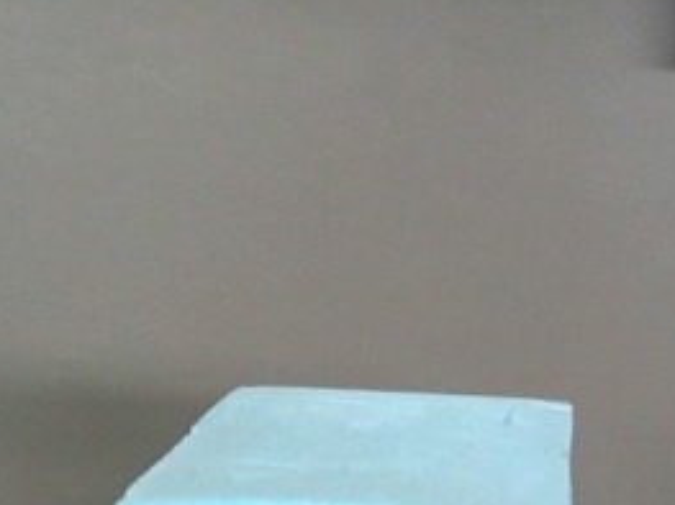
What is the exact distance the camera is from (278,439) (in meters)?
0.15

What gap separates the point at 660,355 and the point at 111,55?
0.24 m

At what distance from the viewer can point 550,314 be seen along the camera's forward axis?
1.245ft

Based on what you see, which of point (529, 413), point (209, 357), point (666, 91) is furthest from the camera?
point (209, 357)

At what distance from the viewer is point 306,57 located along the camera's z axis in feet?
1.25

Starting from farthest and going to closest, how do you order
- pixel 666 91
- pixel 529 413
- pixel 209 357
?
pixel 209 357
pixel 666 91
pixel 529 413

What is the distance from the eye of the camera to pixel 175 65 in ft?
1.27

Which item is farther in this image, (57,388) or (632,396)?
(57,388)

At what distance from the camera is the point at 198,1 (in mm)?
384

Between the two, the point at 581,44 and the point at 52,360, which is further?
the point at 52,360

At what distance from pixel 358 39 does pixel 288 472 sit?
0.876 feet

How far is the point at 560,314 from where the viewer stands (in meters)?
0.38

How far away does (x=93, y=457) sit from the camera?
40.6 centimetres

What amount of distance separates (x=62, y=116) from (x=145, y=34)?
45mm

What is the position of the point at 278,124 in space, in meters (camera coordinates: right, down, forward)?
(-0.022, -0.048, 0.385)

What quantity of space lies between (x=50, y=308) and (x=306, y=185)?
0.11m

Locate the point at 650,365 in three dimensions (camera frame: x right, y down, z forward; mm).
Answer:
(122, 44, 377)

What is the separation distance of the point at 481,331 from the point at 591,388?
0.160ft

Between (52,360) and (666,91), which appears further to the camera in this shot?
(52,360)

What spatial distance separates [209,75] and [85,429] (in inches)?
5.87

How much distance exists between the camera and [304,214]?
387mm

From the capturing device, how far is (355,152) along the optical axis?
0.38 metres

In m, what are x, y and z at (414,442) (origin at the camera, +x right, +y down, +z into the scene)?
(0.012, 0.030, 0.153)
